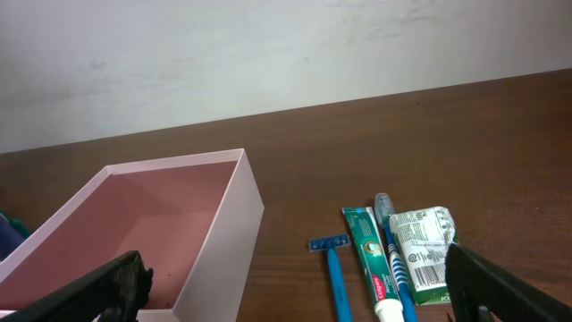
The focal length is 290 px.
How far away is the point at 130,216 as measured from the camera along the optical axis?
0.401 meters

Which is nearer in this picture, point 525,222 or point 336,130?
point 525,222

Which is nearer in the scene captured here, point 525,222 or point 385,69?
point 525,222

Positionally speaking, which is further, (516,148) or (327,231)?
(516,148)

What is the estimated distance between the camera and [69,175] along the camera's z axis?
0.598 m

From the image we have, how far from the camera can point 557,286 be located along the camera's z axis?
226mm

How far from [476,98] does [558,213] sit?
279mm

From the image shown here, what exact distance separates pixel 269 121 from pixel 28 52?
1.846 feet

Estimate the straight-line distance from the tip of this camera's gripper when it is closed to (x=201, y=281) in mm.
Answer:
138

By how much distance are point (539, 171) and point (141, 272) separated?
1.361 ft

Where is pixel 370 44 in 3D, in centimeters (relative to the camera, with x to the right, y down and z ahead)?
(16.2, -21.6, 54.0)

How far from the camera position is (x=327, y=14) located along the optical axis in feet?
1.710

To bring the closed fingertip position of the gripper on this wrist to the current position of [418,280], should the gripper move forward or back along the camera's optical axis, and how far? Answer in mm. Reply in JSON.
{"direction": "forward", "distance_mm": 128}

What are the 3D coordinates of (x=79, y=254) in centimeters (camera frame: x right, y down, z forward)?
(-22.9, 10.6, 32.2)

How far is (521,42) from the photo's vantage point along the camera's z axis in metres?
0.504

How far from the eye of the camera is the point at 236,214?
28.6cm

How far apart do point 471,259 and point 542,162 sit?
1.213ft

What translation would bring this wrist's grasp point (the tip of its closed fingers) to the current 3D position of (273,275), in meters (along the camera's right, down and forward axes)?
(-0.010, 0.081, 0.196)

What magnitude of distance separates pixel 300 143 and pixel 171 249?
0.861ft

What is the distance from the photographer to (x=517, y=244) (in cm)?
26.1

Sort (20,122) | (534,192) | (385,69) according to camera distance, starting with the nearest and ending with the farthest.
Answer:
1. (534,192)
2. (385,69)
3. (20,122)

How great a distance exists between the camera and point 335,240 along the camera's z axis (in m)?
0.298

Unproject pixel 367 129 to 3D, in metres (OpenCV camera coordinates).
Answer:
(0.143, -0.052, 0.493)

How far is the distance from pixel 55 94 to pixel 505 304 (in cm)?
88.8

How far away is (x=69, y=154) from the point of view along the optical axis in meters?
0.704

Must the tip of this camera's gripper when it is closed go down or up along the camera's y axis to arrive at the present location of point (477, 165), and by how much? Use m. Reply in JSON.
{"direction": "up", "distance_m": 0.027}

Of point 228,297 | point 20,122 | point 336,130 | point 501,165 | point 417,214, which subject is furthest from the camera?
point 20,122
